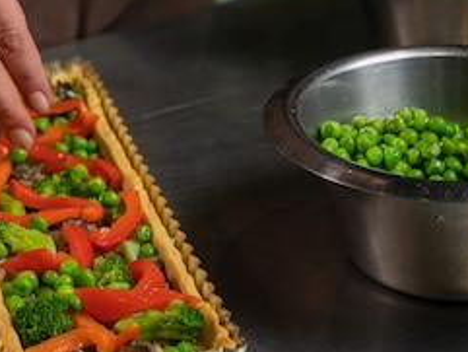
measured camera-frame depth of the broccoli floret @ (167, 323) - 4 feet.
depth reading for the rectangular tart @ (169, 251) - 4 feet.
